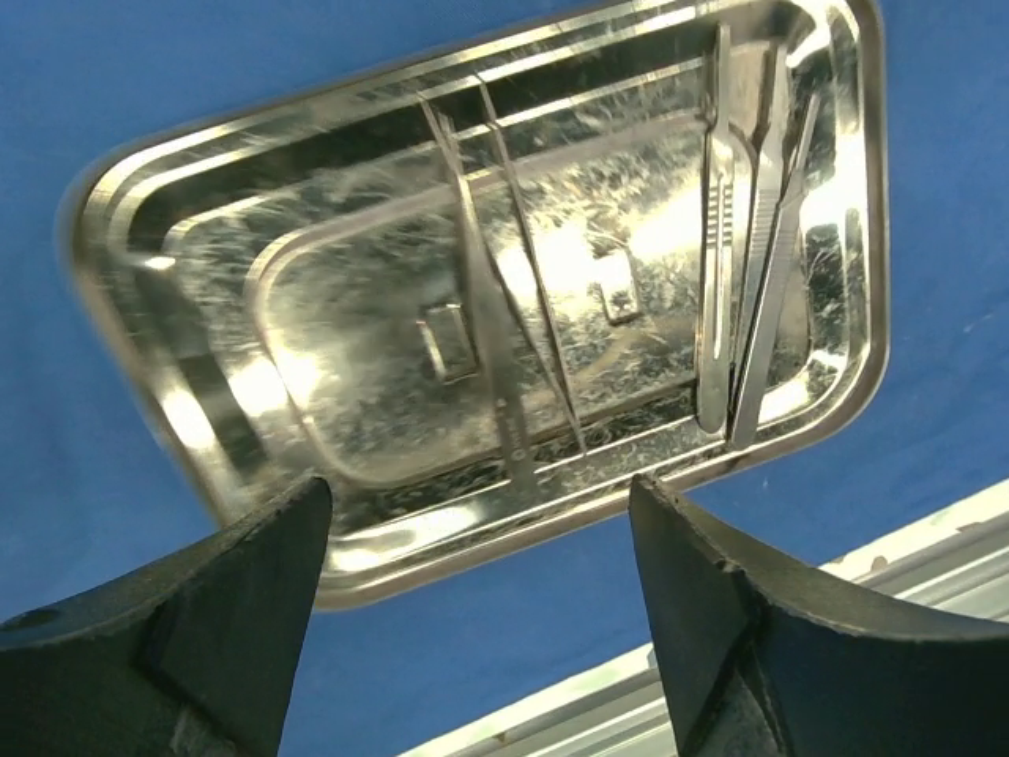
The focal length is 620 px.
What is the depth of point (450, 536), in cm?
23.1
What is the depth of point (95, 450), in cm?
19.5
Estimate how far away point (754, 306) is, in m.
0.219
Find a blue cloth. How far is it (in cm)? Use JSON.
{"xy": [100, 74], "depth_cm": 15.8}
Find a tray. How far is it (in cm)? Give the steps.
Position in the image: (502, 276)
Edge pixels: (147, 405), (884, 181)
Span in the image = sqrt((884 - 147)^2 + (405 - 181)^2) = 770 px
True span: about 25.4 cm
Distance from the camera = focal length * true span / span in the image = 620 * 25.4 / 770 = 20.5 cm
